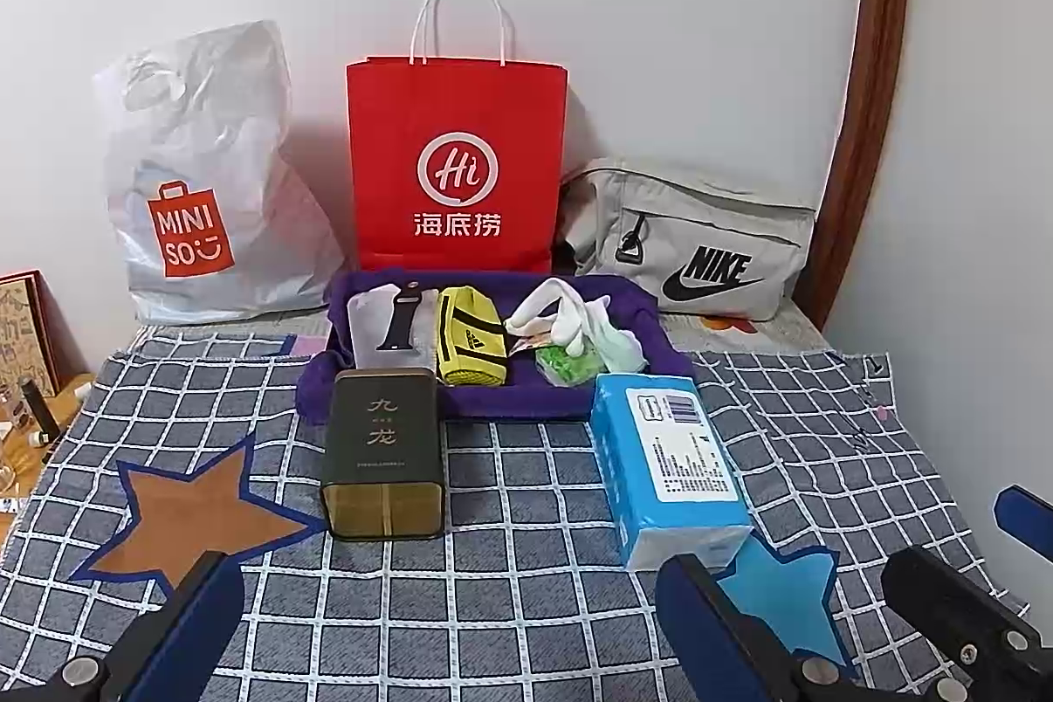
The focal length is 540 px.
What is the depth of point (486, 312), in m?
0.527
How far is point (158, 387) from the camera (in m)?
0.481
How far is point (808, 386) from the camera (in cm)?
52.7
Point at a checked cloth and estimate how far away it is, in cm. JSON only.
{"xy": [502, 643], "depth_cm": 31.1}
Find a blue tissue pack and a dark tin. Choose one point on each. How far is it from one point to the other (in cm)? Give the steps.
Blue tissue pack: at (667, 471), depth: about 34.9 cm
Dark tin: at (381, 455), depth: about 34.7 cm
Offset across the image: about 19.5 cm
Depth offset = 34.9 - 34.7 = 0.2 cm
Straight-line distance = sqrt(offset across the image^2 + depth offset^2) = sqrt(19.5^2 + 0.2^2) = 19.5 cm
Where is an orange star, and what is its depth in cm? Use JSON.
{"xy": [189, 515], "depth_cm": 37.2}
